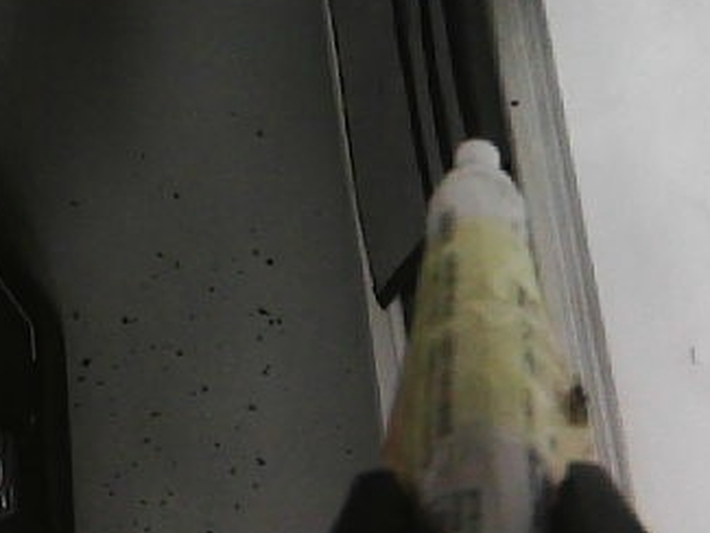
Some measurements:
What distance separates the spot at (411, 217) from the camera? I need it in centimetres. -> approx. 59 centimetres
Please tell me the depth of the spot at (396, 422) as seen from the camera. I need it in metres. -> approx. 0.13 metres
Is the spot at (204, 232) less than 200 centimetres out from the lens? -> yes
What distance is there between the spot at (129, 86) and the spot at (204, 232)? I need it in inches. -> approx. 7 inches
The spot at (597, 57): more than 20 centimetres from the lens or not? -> yes
